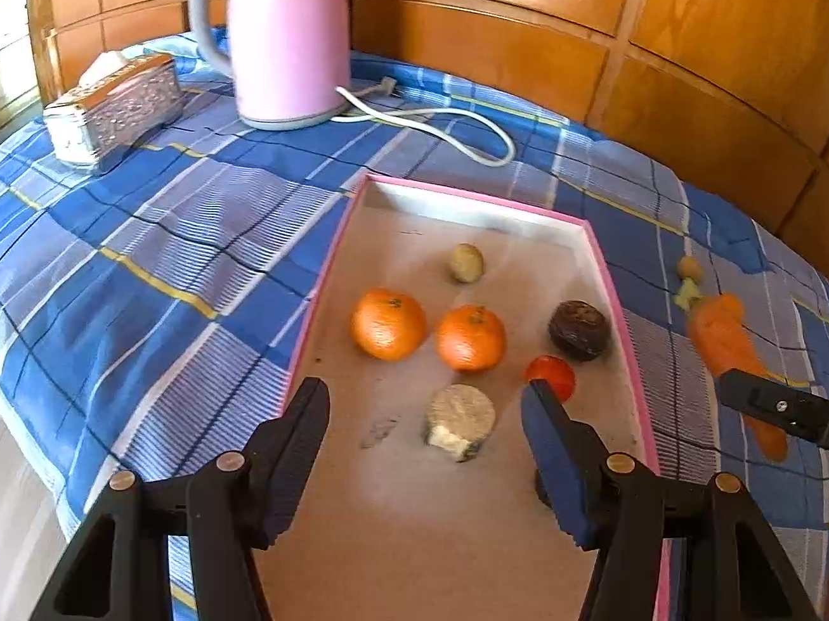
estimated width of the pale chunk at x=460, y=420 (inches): 1.2
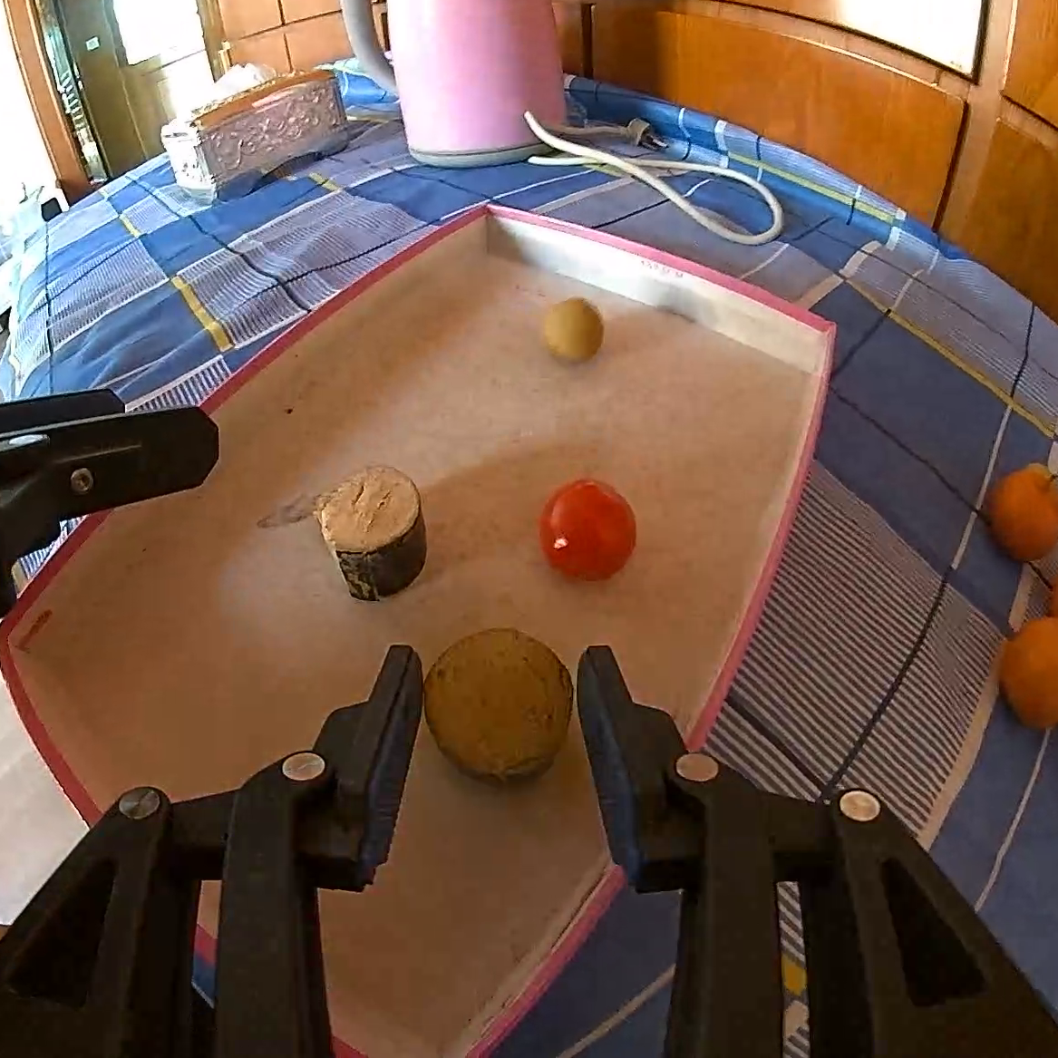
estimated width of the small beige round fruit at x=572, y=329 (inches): 1.0
